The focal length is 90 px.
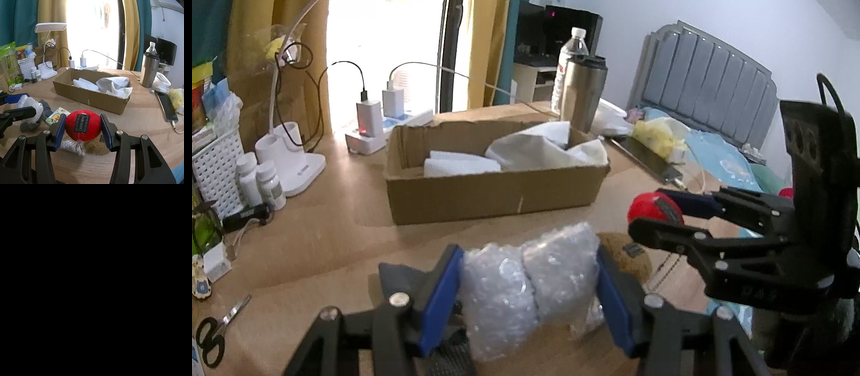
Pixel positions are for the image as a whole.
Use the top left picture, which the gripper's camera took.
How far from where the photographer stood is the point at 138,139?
0.228ft

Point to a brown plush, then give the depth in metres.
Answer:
[96, 147], 0.149 metres

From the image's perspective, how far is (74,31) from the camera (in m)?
1.563

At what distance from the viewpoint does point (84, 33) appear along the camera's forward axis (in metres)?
1.564

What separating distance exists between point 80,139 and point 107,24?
70.42 inches

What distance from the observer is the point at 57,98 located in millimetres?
315

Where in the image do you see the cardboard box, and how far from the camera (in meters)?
[91, 97], 0.254 meters

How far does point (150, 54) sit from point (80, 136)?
411mm

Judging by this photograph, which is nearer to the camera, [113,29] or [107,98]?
[107,98]

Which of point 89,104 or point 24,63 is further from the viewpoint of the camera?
point 24,63

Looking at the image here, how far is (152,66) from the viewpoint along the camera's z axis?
0.311 meters

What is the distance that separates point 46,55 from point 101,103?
47.2 centimetres

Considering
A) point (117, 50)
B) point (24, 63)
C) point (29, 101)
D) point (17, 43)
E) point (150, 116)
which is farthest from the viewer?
point (117, 50)

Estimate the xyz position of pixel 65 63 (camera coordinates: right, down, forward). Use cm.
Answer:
(-20.7, -22.6, 64.8)

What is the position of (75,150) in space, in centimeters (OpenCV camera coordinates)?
(-3.0, 11.6, 14.5)

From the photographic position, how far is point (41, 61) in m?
0.479

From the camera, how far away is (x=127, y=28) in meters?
0.738

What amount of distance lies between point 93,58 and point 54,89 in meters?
1.985

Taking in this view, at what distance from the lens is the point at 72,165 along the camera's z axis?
0.439 ft

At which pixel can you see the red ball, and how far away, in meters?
[83,125], 0.099 meters
